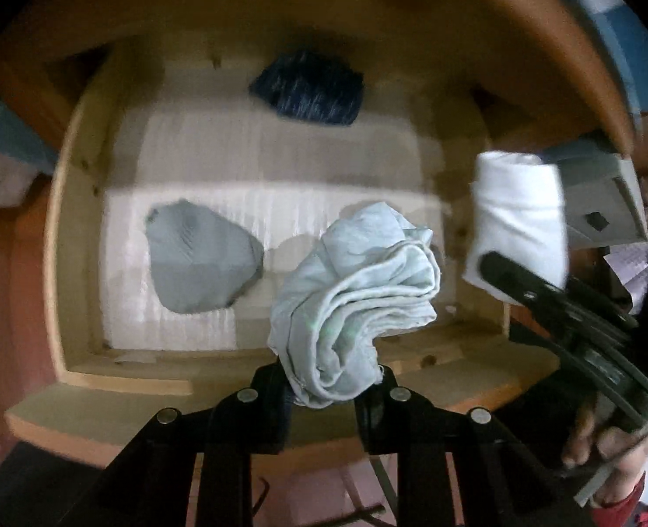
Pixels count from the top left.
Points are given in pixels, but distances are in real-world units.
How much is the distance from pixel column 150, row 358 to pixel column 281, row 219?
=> 159 millimetres
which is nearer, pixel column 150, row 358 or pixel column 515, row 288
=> Pixel column 515, row 288
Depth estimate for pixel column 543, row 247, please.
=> 122 millimetres
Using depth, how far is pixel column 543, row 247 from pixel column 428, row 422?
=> 132 millimetres
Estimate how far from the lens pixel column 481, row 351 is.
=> 190 millimetres
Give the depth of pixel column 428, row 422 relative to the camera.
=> 61 millimetres
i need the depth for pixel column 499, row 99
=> 211 millimetres
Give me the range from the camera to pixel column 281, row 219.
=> 225 millimetres
